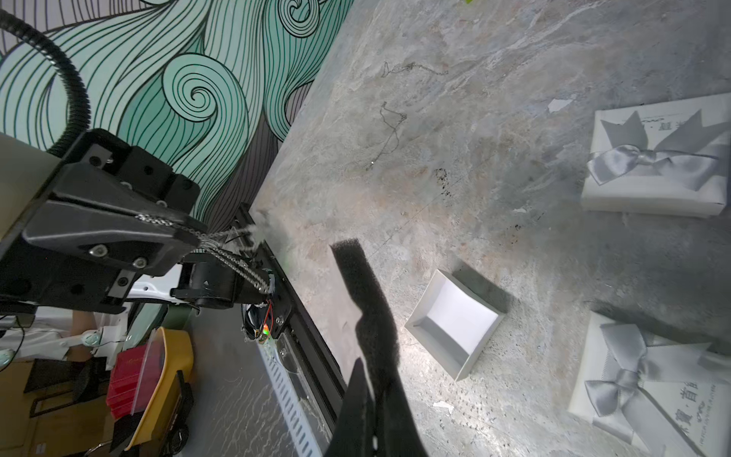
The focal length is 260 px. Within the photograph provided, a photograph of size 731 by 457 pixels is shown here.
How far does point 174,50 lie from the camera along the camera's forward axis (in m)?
0.522

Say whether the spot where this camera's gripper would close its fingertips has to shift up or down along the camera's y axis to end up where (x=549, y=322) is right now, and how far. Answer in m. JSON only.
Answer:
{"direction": "down", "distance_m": 0.030}

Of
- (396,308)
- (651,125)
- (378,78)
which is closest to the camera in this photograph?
(651,125)

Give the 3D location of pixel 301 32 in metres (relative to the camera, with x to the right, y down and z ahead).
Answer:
(-0.179, -0.453, 0.646)

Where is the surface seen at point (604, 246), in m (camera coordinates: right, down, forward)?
(0.200, 0.017, 0.221)

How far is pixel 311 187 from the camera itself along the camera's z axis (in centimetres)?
51.5

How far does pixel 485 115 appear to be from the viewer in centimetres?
32.3

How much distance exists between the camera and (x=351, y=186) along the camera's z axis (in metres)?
0.441

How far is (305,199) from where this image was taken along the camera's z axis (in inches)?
20.36

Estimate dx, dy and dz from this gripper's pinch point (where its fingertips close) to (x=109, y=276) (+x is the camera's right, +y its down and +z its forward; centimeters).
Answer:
(-17.4, -2.0, 7.3)

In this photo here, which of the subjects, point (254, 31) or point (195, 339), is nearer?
point (254, 31)

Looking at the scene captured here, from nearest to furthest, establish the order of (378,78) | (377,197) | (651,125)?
(651,125)
(377,197)
(378,78)

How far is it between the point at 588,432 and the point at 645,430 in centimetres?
4.0

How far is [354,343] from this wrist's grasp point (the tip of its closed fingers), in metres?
0.272

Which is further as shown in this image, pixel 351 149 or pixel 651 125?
pixel 351 149

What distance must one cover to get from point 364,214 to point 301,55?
1.654 ft

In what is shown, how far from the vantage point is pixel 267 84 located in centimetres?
64.4

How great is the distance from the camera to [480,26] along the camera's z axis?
0.366m

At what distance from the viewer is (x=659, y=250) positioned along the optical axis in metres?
0.200

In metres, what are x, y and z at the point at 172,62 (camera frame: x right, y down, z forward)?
(-0.411, -0.313, 0.526)

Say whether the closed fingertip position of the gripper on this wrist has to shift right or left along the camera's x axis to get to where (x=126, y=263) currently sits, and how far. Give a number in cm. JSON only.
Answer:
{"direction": "left", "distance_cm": 15.2}

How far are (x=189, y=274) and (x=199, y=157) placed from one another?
1.115ft

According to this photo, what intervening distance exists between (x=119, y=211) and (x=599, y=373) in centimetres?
32.8

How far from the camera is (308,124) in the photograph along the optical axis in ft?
1.946

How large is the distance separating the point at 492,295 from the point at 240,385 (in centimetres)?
47.1

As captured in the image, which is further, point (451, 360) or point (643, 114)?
point (451, 360)

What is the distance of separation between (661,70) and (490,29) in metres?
0.200
